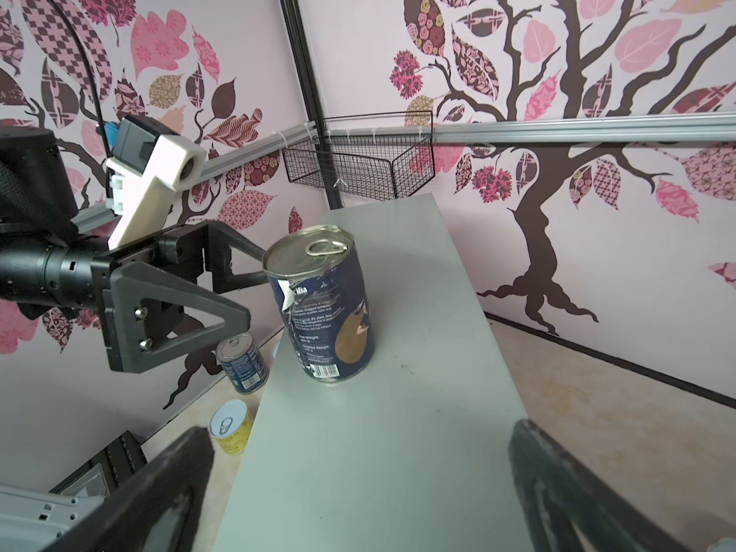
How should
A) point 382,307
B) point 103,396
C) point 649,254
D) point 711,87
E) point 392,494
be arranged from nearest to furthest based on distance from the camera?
point 392,494 < point 382,307 < point 711,87 < point 649,254 < point 103,396

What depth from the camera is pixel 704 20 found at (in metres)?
0.383

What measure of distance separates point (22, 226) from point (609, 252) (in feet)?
2.612

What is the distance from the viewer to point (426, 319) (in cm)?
31.1

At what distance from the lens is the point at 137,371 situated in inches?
7.91

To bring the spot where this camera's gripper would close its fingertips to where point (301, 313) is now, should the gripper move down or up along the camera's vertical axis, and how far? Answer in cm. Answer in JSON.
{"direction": "up", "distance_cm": 2.0}

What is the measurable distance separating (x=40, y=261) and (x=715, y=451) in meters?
0.854

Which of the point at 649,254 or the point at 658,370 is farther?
the point at 658,370

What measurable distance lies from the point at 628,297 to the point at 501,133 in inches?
15.05

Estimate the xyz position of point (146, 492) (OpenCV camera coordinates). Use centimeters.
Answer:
(-4.9, 4.4, 6.9)

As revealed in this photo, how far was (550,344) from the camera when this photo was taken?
2.273ft

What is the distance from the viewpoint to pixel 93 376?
634mm

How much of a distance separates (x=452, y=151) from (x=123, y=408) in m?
0.913

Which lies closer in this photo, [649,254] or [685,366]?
[649,254]

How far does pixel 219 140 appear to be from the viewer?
0.696 m

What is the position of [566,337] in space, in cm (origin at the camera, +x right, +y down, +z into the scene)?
(44.6, 12.9, 71.9)

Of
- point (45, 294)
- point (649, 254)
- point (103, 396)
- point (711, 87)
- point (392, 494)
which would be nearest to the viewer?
point (392, 494)

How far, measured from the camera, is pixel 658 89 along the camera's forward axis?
0.440 m

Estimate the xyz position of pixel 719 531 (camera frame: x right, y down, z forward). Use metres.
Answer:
(0.451, 0.306, 0.427)

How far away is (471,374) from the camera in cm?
25.4

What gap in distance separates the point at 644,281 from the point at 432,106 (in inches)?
20.16

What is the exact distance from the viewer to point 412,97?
672 millimetres

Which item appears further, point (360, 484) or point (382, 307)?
point (382, 307)

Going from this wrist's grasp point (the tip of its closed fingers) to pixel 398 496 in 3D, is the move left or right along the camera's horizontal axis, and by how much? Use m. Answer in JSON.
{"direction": "right", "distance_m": 0.022}

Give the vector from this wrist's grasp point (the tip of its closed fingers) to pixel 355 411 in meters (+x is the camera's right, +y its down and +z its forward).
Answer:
(-0.006, 0.053, 0.150)

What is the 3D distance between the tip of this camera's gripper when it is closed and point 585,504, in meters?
0.057

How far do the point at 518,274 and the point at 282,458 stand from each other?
0.665m
